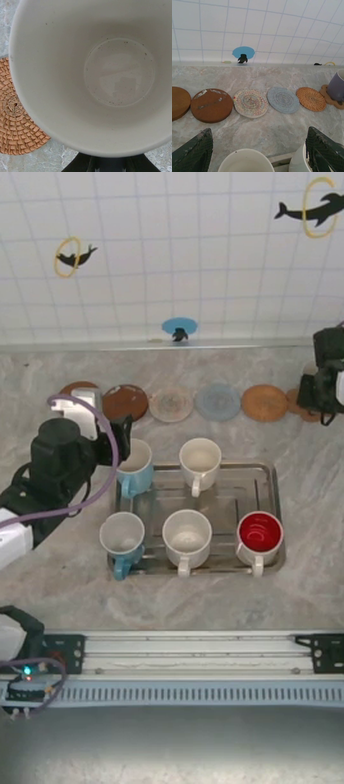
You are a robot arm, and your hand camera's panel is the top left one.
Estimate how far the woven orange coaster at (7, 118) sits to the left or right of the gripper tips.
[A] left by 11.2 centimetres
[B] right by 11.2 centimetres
[A] left by 11.2 centimetres
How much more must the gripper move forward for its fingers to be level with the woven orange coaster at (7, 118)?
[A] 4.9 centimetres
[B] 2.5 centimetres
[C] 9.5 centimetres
[A] 4.9 centimetres
